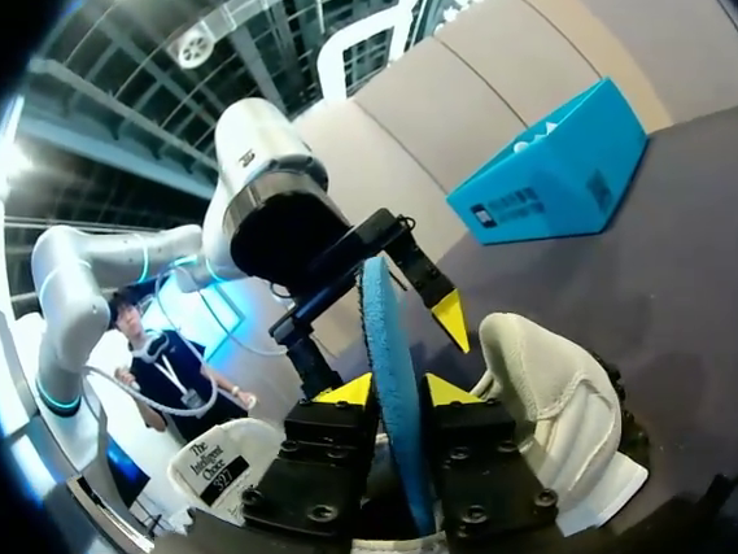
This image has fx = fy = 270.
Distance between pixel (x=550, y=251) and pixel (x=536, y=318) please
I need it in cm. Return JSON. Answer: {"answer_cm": 13.8}
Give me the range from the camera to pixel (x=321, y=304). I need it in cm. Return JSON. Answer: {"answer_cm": 20.3}
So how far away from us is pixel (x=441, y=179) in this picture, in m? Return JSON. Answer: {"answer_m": 1.768}
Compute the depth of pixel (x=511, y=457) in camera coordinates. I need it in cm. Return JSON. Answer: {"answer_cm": 5.7}
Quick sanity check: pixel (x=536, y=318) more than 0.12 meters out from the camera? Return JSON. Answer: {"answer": true}
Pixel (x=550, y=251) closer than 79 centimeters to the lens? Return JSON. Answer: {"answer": true}
